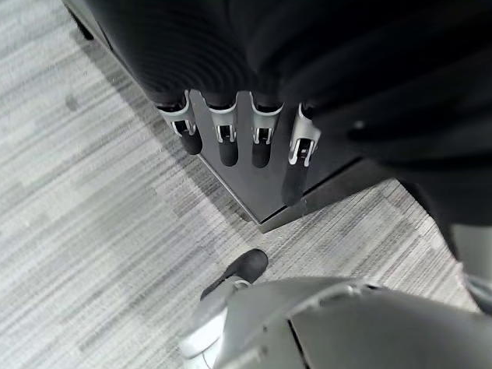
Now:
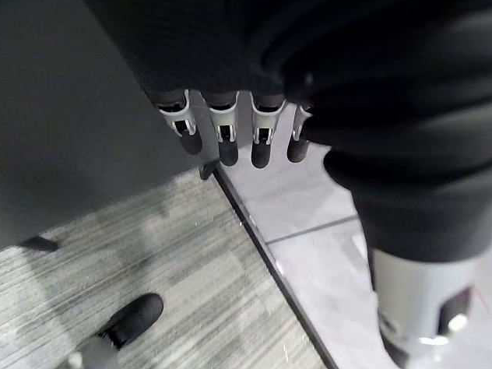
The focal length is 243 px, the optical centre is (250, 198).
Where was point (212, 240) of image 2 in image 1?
[363, 199]
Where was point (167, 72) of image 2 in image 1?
on the gripper
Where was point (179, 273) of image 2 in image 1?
[343, 232]
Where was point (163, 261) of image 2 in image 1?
[328, 223]
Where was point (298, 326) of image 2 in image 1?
hidden
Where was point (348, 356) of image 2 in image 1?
out of view
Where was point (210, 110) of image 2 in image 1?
on the gripper
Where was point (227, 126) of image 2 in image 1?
on the gripper
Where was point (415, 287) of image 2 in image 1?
out of view
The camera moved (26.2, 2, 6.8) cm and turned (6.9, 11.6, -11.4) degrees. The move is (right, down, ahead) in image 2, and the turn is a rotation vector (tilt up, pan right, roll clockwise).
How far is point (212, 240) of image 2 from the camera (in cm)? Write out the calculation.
In image 1: (363, 199)
Lens distortion: small
With the camera's turn undone = (363, 199) rotated by (-6.9, -11.6, 11.4) degrees = (304, 244)
Parallax in x = 304 - 212 = 92 px
Pixels from centre = 304 - 250 = 54 px
Depth = (focal length * move right - pixels from centre * move ahead) / parallax = (243 * 26.2 - 54 * 6.8) / 92 = (6366.6 - 367.2) / 92 = 5999.4 / 92 = 65.2 cm
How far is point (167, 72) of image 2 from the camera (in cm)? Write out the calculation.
In image 1: it moves with the camera, so can't triangulate
Estimated depth ~ 7.4 cm
